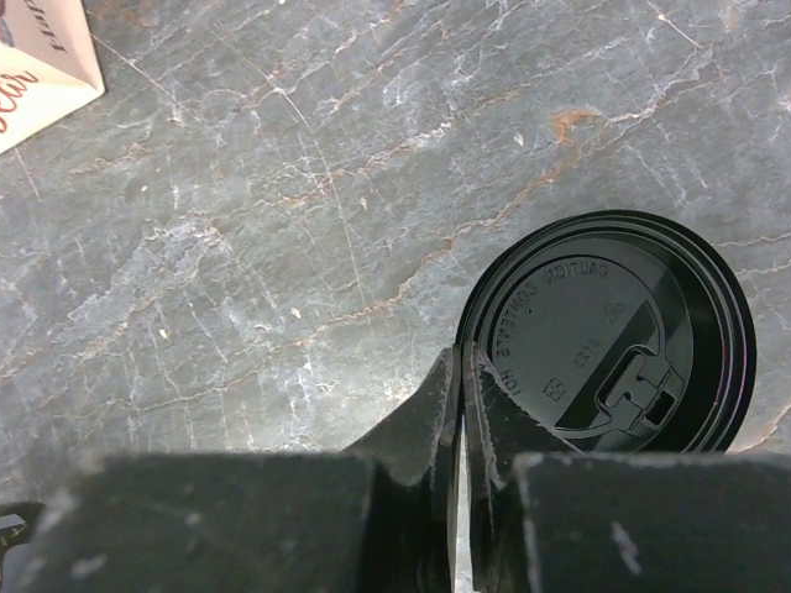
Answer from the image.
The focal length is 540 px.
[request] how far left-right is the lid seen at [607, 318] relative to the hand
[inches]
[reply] right 2.1
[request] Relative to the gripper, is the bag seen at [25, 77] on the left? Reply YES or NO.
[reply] YES
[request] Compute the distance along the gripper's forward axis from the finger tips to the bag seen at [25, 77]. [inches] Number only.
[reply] 6.3
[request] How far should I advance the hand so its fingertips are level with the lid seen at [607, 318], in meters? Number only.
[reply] 0.039
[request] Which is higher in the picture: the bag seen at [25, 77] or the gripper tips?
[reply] the bag seen at [25, 77]
